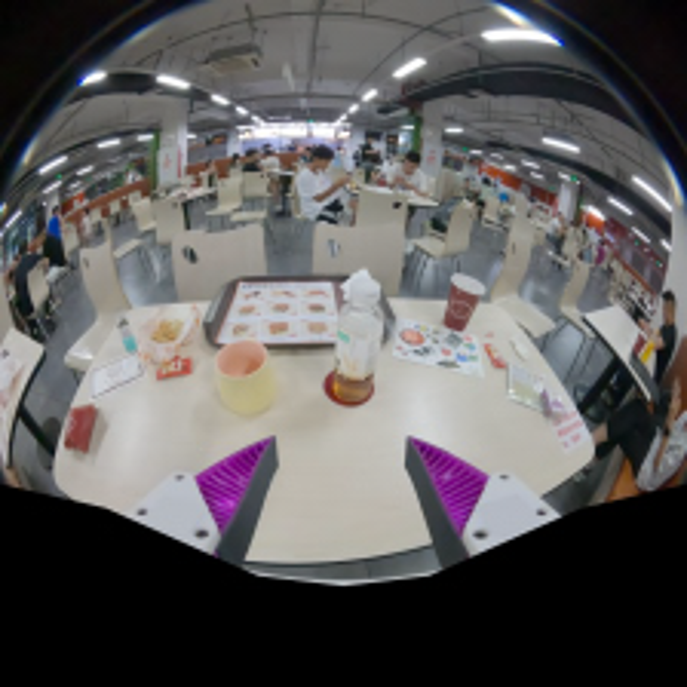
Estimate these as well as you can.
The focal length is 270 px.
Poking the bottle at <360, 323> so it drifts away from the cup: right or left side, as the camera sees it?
left
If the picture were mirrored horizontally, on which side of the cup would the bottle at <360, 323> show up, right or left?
left
